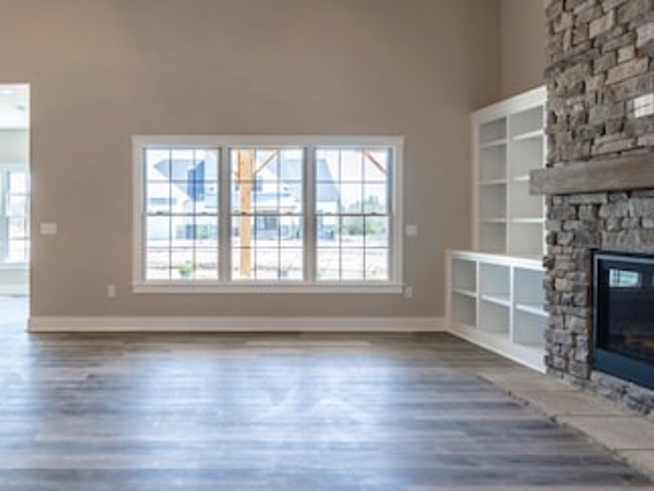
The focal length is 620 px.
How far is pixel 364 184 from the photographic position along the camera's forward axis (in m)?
7.24

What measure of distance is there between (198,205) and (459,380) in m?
3.33

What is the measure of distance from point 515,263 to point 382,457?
2.96m

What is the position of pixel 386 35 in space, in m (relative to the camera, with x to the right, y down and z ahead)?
(0.61, -2.33, 7.08)

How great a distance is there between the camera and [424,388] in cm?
488

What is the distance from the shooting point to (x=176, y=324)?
6762 mm

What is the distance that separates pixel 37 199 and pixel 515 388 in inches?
195

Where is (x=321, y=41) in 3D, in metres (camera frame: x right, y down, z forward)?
(-0.09, -2.25, 6.92)

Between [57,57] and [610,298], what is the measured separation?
5.59m

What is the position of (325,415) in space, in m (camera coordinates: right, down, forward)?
(-0.03, 1.08, 4.14)

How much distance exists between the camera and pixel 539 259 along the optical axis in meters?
5.96

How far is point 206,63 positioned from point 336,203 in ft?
6.95

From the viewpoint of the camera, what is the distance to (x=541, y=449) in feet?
12.4

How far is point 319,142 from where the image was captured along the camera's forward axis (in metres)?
7.01

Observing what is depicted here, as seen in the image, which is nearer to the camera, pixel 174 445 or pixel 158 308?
pixel 174 445

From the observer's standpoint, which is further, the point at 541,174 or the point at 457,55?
the point at 457,55

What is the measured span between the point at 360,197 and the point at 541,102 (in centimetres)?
211

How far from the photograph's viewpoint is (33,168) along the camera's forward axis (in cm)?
631

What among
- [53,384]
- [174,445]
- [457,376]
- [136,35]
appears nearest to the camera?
[174,445]

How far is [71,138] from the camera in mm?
6420

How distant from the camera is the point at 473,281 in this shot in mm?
7222

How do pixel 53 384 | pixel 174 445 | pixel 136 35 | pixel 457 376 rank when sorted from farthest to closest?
pixel 136 35 → pixel 457 376 → pixel 53 384 → pixel 174 445

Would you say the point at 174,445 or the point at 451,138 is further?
the point at 451,138
